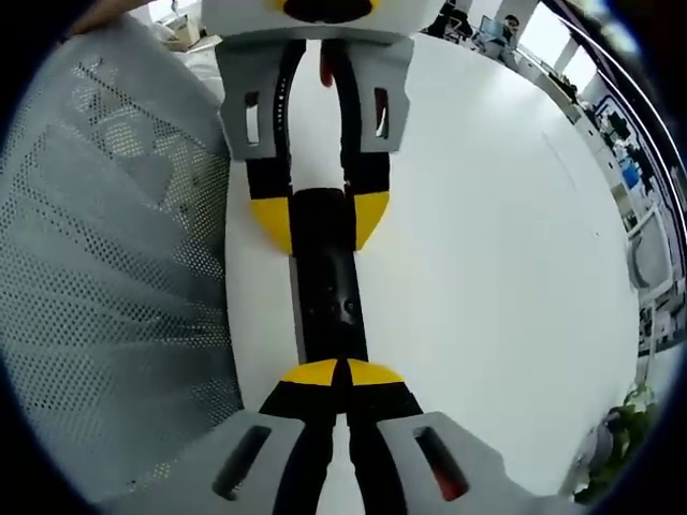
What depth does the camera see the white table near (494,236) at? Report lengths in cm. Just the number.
17.6
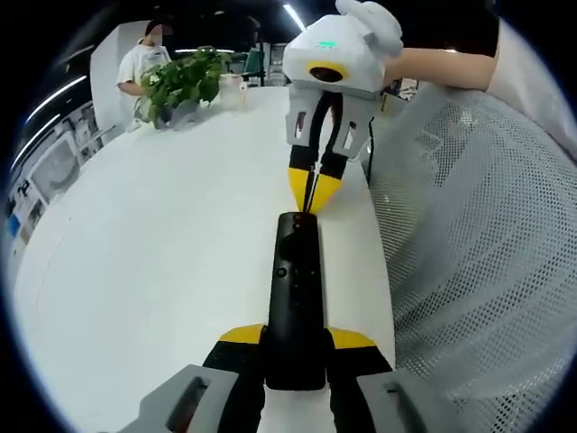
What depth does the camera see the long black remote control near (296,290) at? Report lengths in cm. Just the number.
12.9
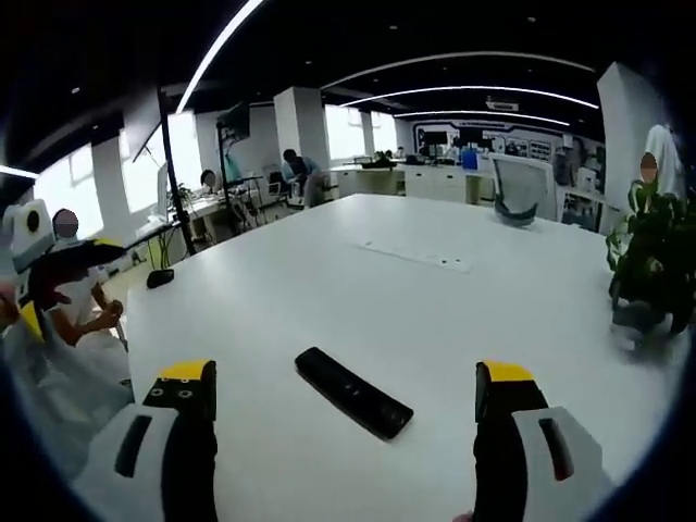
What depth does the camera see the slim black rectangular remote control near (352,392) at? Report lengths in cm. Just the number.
20.4
